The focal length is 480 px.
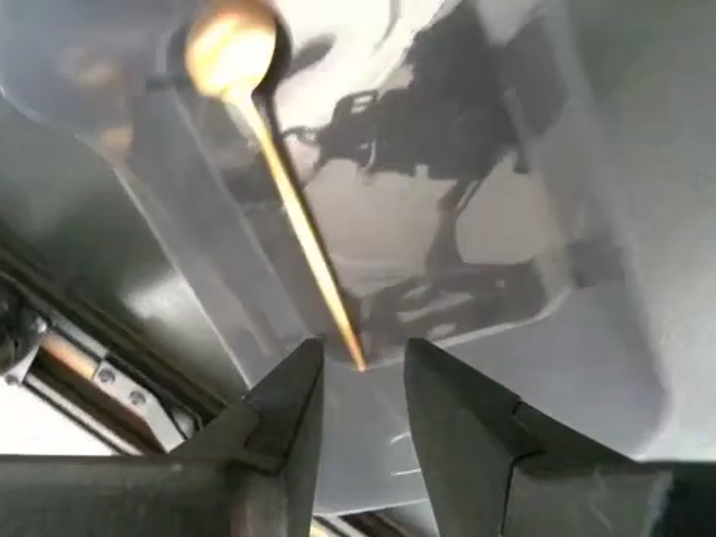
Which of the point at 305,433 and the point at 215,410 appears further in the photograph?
the point at 215,410

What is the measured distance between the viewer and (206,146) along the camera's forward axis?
201 millimetres

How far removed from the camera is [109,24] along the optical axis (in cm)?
18.7

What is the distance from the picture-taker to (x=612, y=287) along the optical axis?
0.204 metres

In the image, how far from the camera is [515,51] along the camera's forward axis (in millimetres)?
172

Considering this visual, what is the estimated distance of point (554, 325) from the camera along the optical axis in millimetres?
215

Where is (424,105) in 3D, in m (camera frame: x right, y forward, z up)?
(0.024, 0.182, 0.061)

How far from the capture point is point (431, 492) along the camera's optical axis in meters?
0.089

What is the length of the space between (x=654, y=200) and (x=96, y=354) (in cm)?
26.0

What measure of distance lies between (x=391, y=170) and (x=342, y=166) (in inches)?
0.78

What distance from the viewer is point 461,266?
8.17 inches

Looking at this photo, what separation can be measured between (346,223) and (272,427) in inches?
5.82

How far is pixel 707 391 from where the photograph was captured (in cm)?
21.8

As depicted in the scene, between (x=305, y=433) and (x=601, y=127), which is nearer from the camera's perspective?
(x=305, y=433)

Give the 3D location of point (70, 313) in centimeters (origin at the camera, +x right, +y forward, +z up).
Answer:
(-14.8, 23.7, -2.4)

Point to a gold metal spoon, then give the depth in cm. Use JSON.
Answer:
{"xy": [273, 161], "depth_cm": 19.9}

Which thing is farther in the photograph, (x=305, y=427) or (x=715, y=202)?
(x=715, y=202)

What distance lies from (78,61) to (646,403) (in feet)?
0.951
